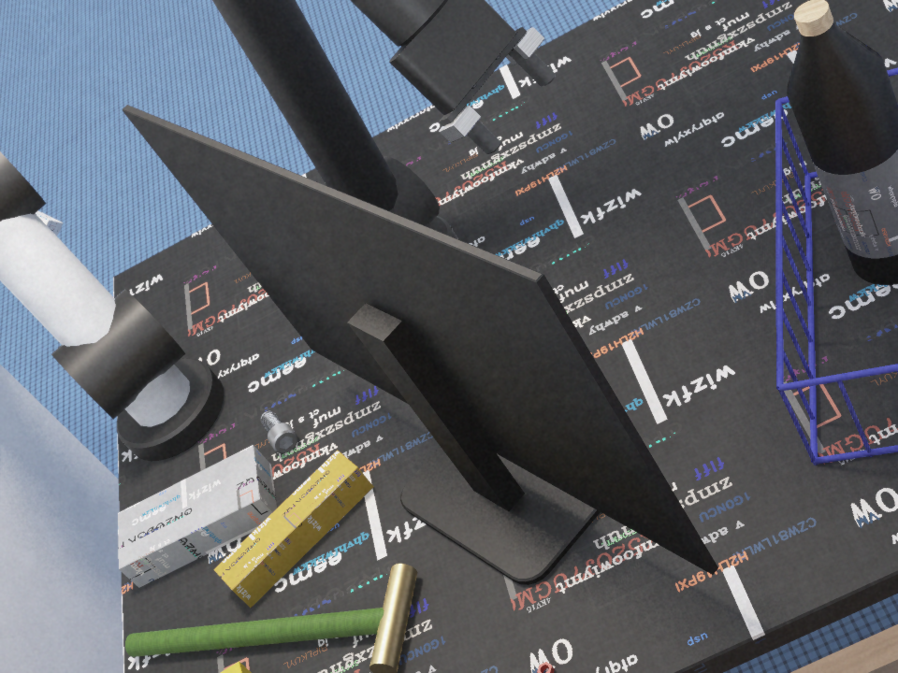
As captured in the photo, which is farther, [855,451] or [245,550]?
[245,550]

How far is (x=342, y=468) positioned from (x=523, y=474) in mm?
206

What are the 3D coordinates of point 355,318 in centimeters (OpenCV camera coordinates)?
(-8.4, -1.6, 129.7)

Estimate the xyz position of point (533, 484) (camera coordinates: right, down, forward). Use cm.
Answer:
(8.5, 14.8, 144.1)

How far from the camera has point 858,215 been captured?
1355 millimetres

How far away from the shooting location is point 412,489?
4.960ft

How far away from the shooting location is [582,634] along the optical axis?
1311mm

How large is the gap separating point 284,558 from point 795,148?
69.5 centimetres

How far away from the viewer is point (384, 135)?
6.545ft

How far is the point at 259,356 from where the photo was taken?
1.795 metres

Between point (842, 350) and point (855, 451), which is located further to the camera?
point (842, 350)

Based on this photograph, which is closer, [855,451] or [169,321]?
[855,451]

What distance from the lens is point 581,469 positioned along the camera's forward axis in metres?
1.234

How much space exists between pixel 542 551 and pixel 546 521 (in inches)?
1.39

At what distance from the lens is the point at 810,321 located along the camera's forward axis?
1422mm

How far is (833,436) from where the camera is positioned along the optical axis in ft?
4.360

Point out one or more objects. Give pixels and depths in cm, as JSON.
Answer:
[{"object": "monitor", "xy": [444, 358], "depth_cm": 126.7}, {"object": "hammer", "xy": [299, 628], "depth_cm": 143.7}]

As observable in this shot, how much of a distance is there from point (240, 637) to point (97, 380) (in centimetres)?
36.8
